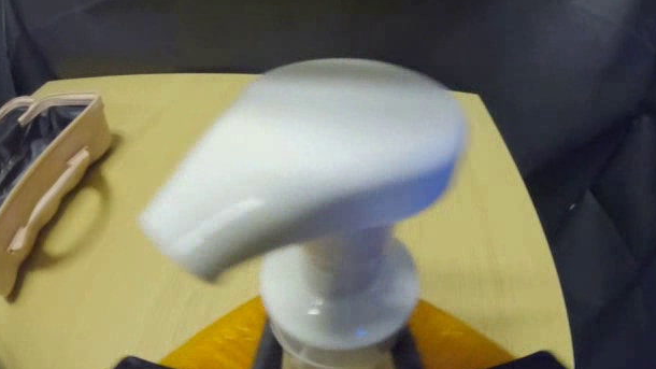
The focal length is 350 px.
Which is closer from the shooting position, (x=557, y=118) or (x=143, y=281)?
(x=143, y=281)

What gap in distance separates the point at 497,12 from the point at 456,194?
34.4 centimetres

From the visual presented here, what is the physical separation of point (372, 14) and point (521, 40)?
238 millimetres

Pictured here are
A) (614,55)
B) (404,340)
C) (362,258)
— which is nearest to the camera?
(362,258)

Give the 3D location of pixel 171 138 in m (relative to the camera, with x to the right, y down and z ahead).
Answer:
(-0.196, -0.065, 0.410)

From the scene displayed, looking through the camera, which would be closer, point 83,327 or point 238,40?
point 83,327

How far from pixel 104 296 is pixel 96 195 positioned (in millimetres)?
150

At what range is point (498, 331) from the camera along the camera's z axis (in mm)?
217

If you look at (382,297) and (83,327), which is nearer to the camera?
(382,297)

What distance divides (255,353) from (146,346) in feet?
0.563

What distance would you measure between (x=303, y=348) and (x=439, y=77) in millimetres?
528

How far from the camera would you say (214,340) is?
0.364ft

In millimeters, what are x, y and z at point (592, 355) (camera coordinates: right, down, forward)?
(596, 448, 535)

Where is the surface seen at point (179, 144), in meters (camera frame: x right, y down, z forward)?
(-0.180, -0.054, 0.398)

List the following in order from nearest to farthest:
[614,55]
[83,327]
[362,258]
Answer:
[362,258]
[83,327]
[614,55]

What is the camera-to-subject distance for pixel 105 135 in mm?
377

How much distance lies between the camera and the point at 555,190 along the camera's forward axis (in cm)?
66.9

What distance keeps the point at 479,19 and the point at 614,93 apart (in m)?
0.317

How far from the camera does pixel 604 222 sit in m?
0.592

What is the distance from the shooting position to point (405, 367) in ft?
0.331

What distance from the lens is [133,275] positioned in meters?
0.263

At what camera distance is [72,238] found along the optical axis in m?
0.290

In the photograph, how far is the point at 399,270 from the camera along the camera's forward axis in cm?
11.0
